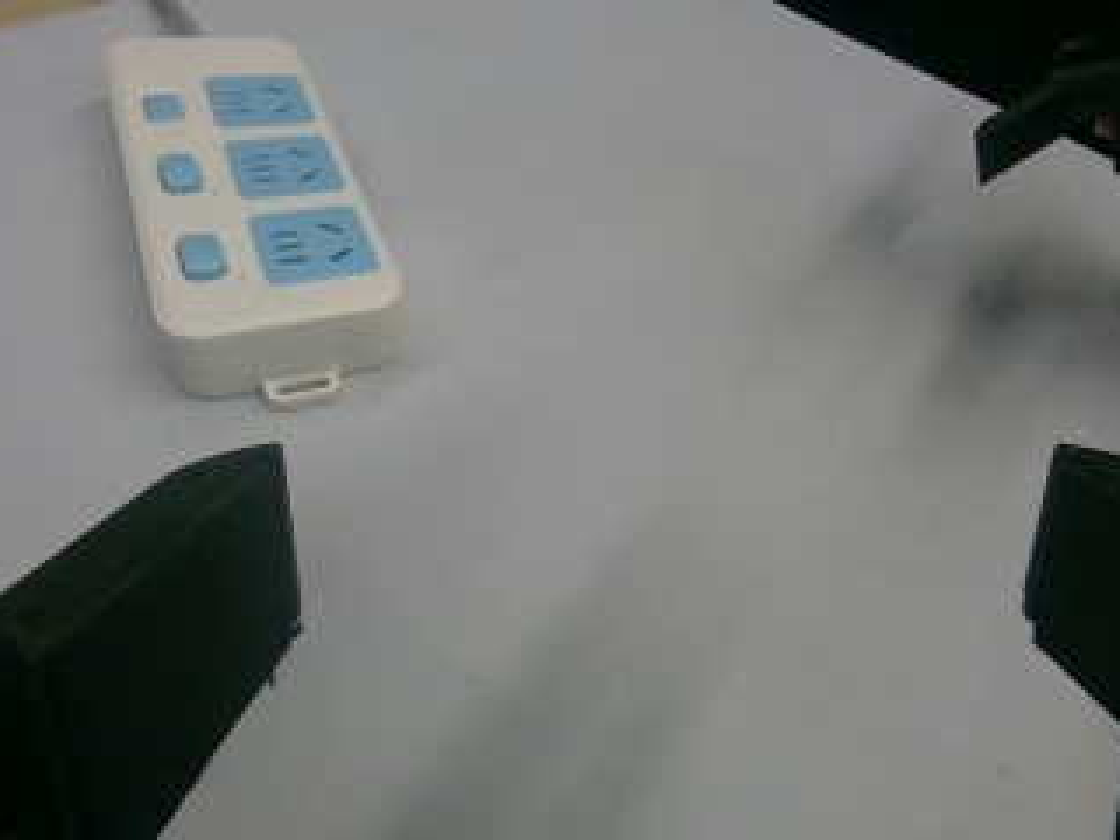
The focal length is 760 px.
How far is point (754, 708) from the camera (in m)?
0.206
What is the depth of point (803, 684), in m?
0.214
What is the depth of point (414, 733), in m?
0.184
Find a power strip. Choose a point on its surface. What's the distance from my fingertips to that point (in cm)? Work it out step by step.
Where the fingertips would meet: pixel (656, 470), depth ≈ 11.4 cm
Power strip: pixel (253, 211), depth ≈ 24.3 cm
Ahead = object depth - fingertip depth = 24.3 - 11.4 = 12.9 cm
Right of the fingertips ≈ -11.8 cm
Down from the fingertips ≈ -7.5 cm
Total distance = √(ahead² + right² + down²) = √(12.9² + (-11.8)² + (-7.5)²) = 19.0 cm
